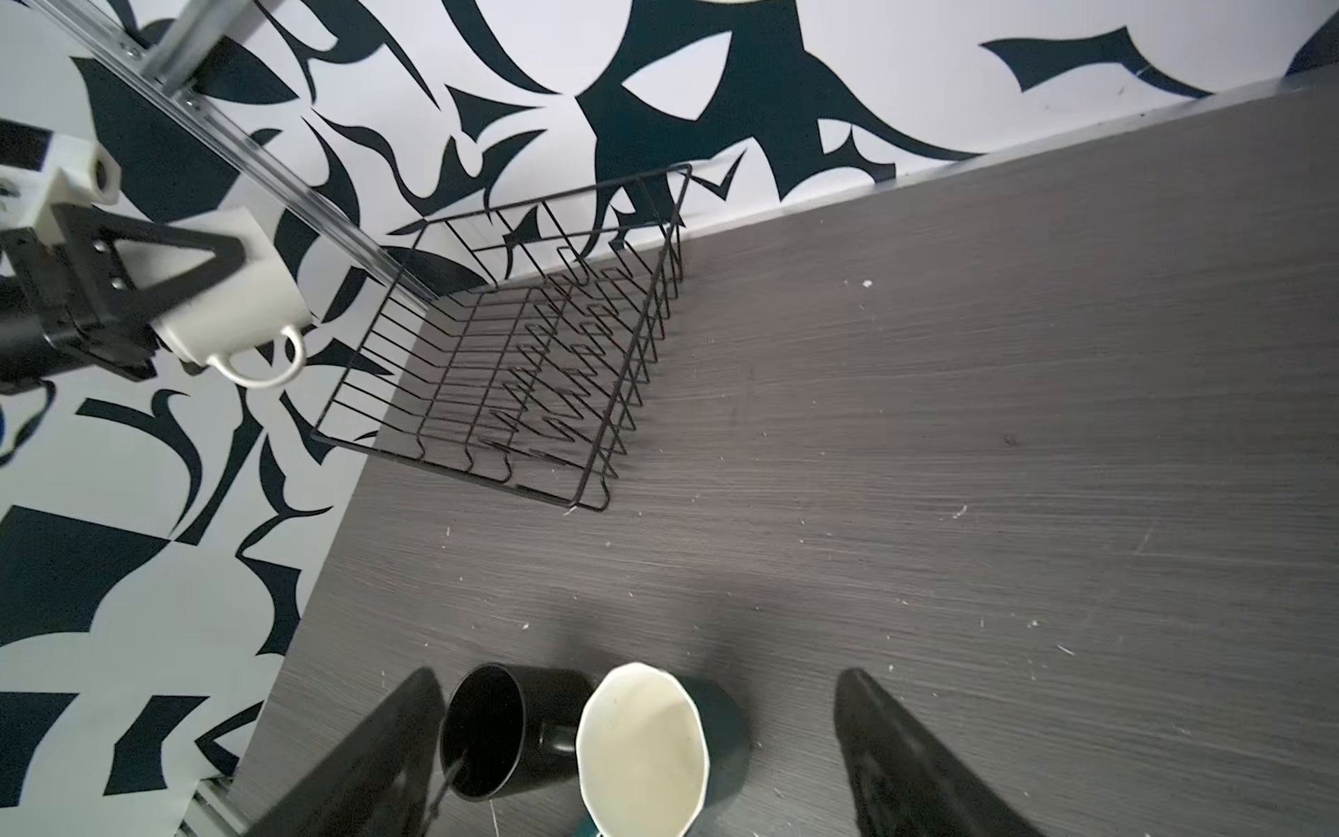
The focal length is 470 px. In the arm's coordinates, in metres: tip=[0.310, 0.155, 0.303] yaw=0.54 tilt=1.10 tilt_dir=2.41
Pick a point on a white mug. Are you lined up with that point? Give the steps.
White mug: pixel (231, 305)
Going straight down, the gripper lands at: (875, 724)
Offset right in the picture ≈ -0.300 m
Offset up in the picture ≈ 0.215 m
Picture right, in the arm's axes = (cos(yaw), sin(yaw)) = (cos(0.54), sin(0.54)) = (0.858, 0.514)
Picture up, in the arm's axes = (-sin(yaw), cos(yaw)) = (-0.514, 0.858)
Move = offset right × picture right + offset up × picture up = -0.300 × (0.858, 0.514) + 0.215 × (-0.514, 0.858) = (-0.368, 0.030) m
Goal = tip + move = (0.310, 0.155) + (-0.368, 0.030) = (-0.058, 0.185) m
Length of the move = √((-0.368)² + 0.030²) = 0.369 m
Lined up (within 0.02 m)? 0.369 ≥ 0.02, so no
